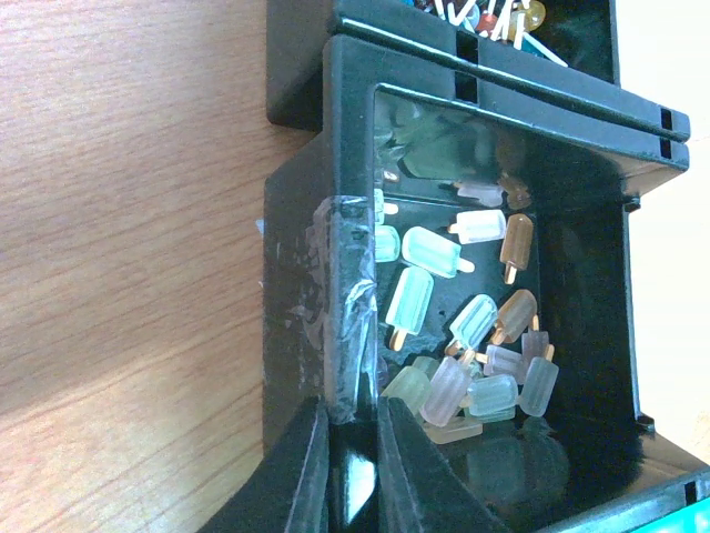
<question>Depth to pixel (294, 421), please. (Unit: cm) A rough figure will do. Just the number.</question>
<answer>8</answer>
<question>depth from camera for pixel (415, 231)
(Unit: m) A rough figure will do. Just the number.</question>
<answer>0.18</answer>
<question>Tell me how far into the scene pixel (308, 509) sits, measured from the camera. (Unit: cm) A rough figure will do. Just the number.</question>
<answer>6</answer>
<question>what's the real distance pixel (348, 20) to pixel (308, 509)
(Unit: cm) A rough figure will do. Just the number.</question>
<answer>9</answer>
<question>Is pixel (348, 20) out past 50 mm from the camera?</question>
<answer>yep</answer>
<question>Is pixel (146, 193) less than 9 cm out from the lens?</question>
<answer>nope</answer>
